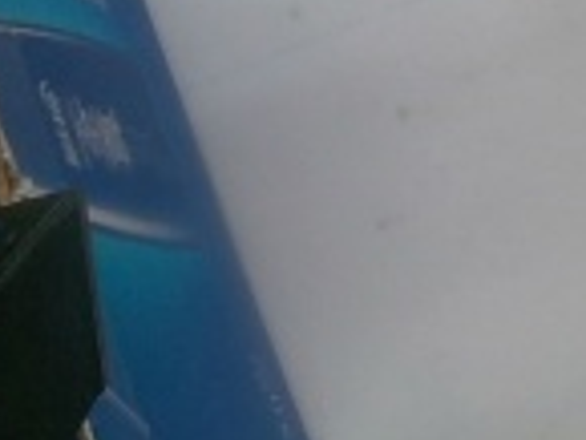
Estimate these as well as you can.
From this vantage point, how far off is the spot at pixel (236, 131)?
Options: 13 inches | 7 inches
13 inches

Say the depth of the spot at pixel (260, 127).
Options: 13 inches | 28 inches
13 inches

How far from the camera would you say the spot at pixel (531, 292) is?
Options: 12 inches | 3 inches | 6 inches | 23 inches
12 inches

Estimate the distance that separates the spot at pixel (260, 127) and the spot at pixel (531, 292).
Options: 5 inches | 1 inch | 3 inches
5 inches

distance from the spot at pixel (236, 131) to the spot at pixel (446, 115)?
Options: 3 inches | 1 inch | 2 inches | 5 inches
3 inches

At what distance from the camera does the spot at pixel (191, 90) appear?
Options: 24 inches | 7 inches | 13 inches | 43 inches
13 inches

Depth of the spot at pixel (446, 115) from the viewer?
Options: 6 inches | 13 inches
13 inches

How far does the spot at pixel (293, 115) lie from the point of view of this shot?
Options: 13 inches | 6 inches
13 inches

